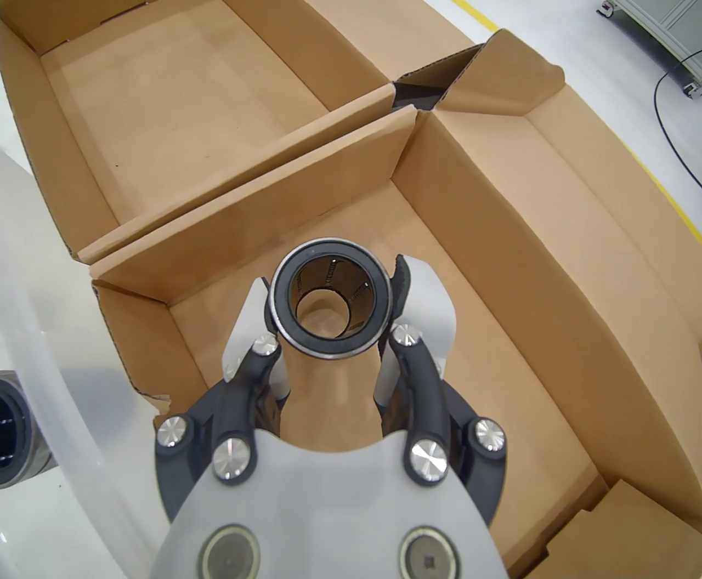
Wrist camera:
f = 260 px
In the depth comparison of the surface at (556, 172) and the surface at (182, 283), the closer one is the surface at (182, 283).
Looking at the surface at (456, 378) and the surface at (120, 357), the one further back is the surface at (456, 378).
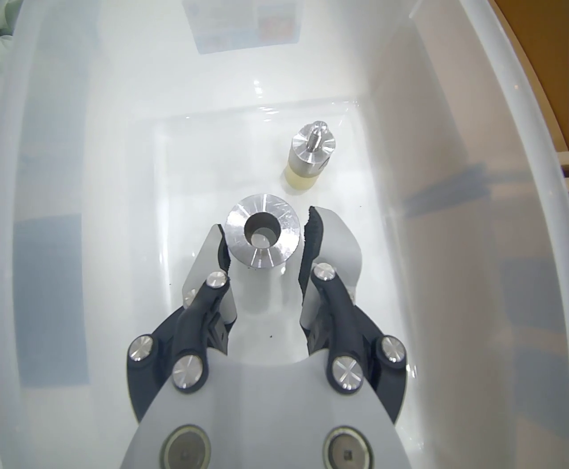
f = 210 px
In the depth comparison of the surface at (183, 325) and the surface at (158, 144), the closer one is the surface at (183, 325).
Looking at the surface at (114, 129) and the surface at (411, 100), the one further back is the surface at (114, 129).
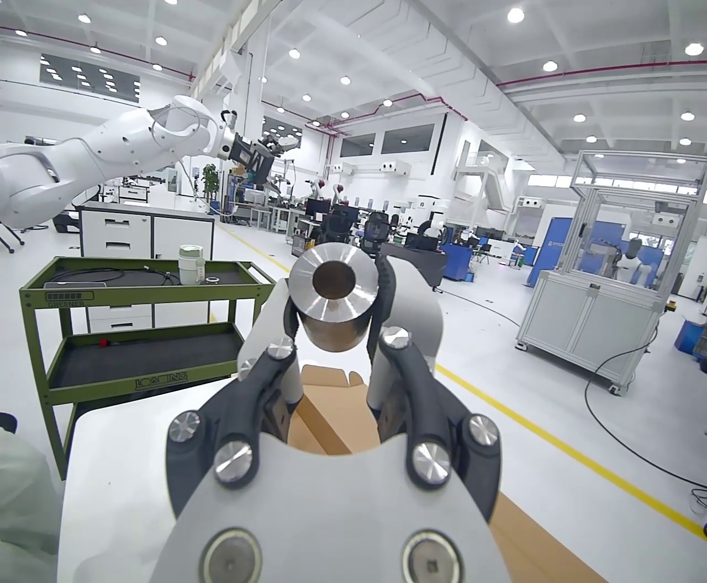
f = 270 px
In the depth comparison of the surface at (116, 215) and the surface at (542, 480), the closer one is the surface at (542, 480).
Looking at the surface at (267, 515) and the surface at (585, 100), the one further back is the surface at (585, 100).
